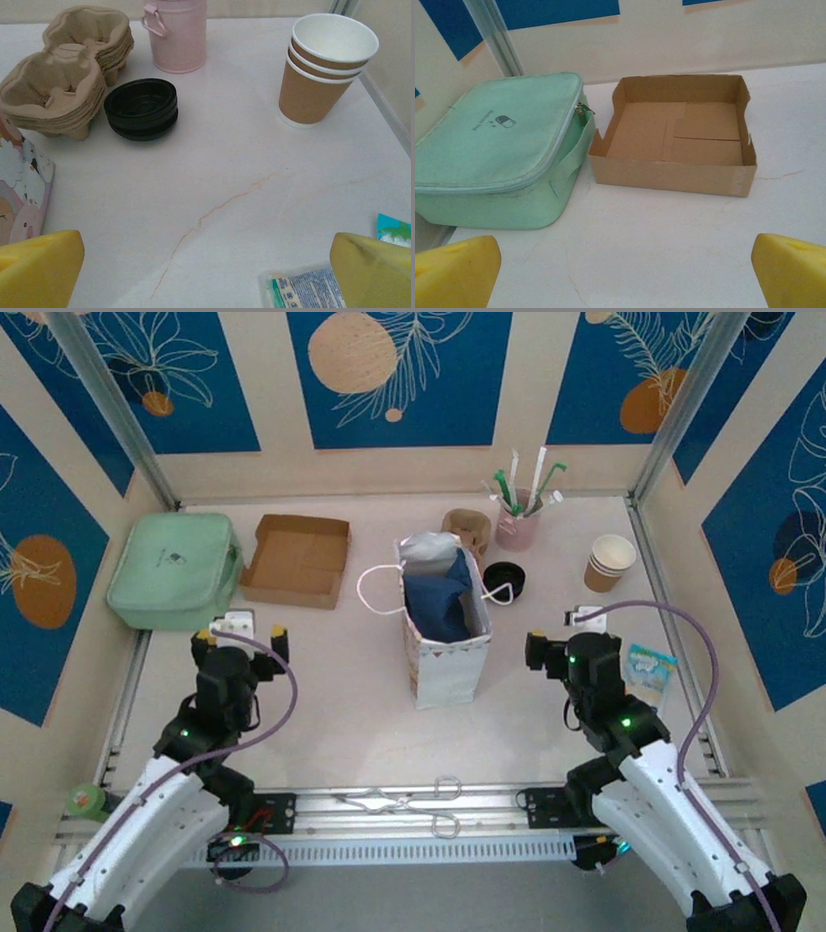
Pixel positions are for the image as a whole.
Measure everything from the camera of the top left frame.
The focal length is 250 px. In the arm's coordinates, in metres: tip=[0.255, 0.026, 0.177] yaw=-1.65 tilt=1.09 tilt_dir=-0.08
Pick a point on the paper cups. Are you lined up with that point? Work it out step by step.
Paper cups: at (324, 71)
Spot straight below the gripper: (203, 296)
Gap right in the picture ≈ 0.118 m
Gap up in the picture ≈ 0.191 m
Picture right, in the arm's axes = (cos(yaw), sin(yaw)) = (cos(-1.65), sin(-1.65)) = (-0.079, -0.997)
Picture up, in the arm's axes = (-sin(yaw), cos(yaw)) = (0.997, -0.079)
Move = gap right * picture right + gap up * picture up = 0.118 * (-0.079, -0.997) + 0.191 * (0.997, -0.079) = (0.181, -0.133) m
Goal = tip + move = (0.255, 0.026) + (0.181, -0.133) = (0.436, -0.107) m
Length of the move = sqrt(0.181^2 + (-0.133)^2) = 0.225 m
Lined up (within 0.02 m)? 0.225 >= 0.02, so no
